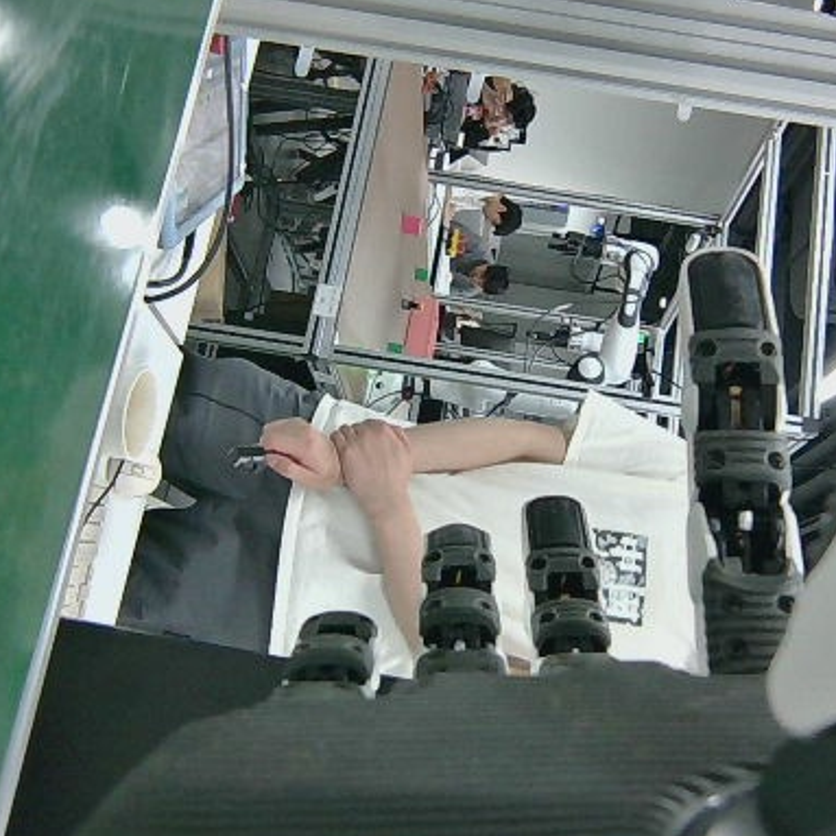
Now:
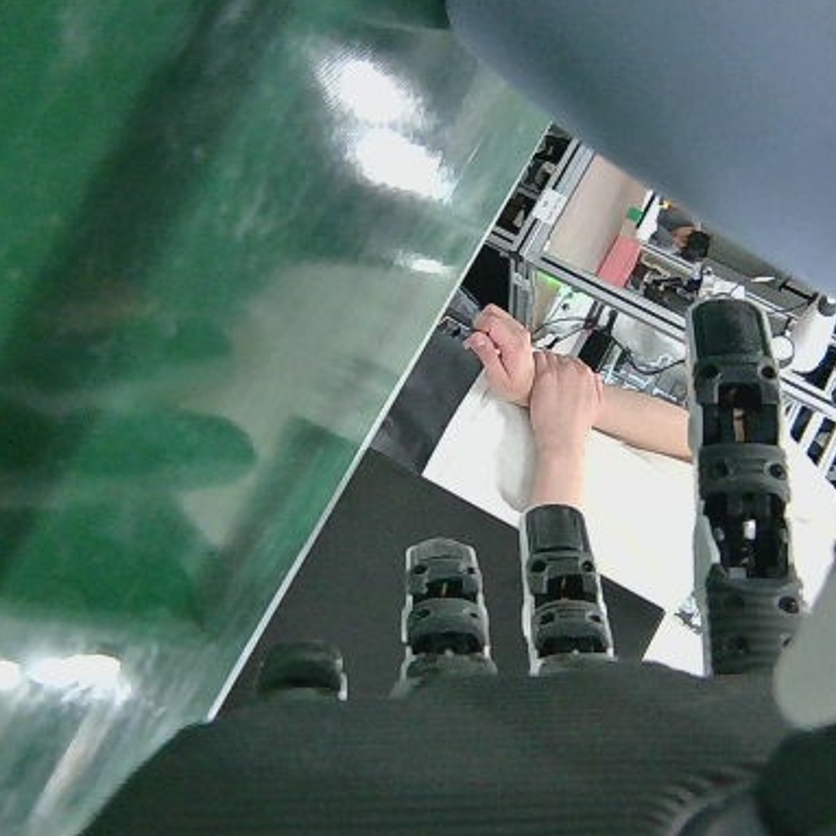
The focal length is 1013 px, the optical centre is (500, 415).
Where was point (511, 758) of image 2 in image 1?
on the gripper
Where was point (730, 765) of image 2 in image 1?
on the gripper
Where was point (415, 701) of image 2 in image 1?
on the gripper
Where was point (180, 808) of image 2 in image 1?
on the gripper
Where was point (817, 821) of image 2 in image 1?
on the gripper
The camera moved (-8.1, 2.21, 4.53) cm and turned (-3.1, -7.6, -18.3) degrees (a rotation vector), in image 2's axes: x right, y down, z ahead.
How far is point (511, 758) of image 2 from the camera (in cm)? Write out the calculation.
Same point in image 1: it moves with the camera, so can't triangulate
Estimated depth ≈ 8.9 cm
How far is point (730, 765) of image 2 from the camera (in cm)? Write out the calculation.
Same point in image 1: it moves with the camera, so can't triangulate
Estimated depth ≈ 8.7 cm
